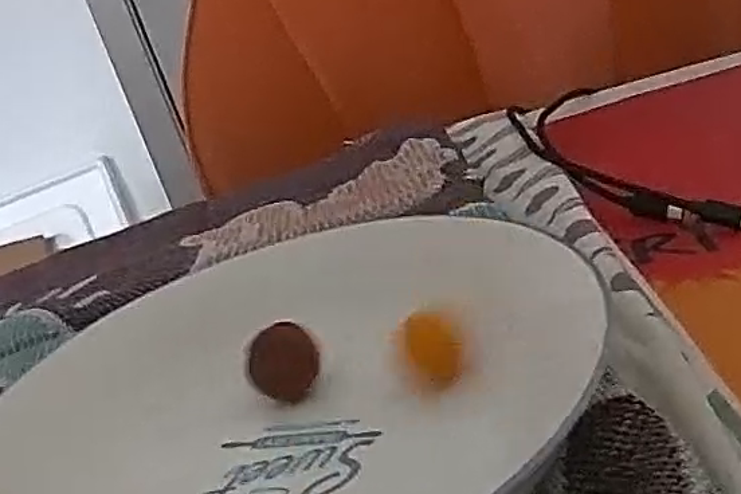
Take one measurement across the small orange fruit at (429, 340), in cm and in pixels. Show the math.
True size ≈ 2.4 cm
Edge pixels: (422, 310), (442, 389)
Apparent size = √((442 − 422)² + (389 − 310)²) = 81 px
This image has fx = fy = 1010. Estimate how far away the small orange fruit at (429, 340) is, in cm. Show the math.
Depth = focal length × true size ÷ apparent size = 1010 × 2.4 ÷ 81 = 29.9 cm
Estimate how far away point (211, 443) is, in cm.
32.8
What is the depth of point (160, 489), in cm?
31.4
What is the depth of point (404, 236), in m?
0.342
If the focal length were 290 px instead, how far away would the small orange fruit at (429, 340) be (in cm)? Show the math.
Depth = focal length × true size ÷ apparent size = 290 × 2.4 ÷ 81 = 8.6 cm
